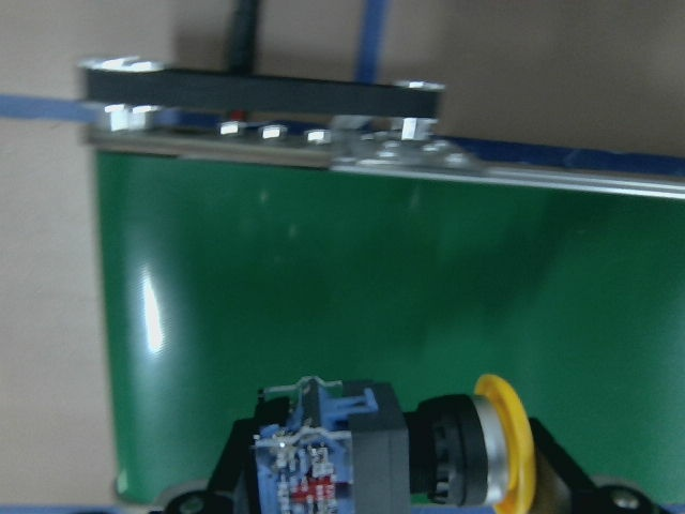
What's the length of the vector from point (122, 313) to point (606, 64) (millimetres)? about 234 mm
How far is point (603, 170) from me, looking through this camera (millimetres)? about 246 mm
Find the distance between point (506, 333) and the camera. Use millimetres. about 195 mm
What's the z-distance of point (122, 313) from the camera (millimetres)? about 180 mm
